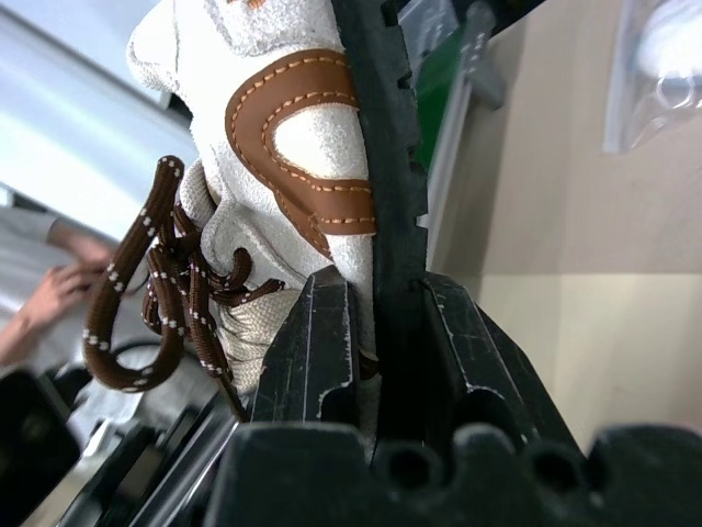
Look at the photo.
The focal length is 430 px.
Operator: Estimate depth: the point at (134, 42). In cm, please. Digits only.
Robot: 12.0
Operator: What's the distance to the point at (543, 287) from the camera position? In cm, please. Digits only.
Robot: 32.6
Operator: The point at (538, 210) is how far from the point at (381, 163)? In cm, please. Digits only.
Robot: 33.0
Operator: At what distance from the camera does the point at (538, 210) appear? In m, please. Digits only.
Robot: 0.371
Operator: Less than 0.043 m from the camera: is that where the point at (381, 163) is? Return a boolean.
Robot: false
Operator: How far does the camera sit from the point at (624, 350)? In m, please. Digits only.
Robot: 0.252
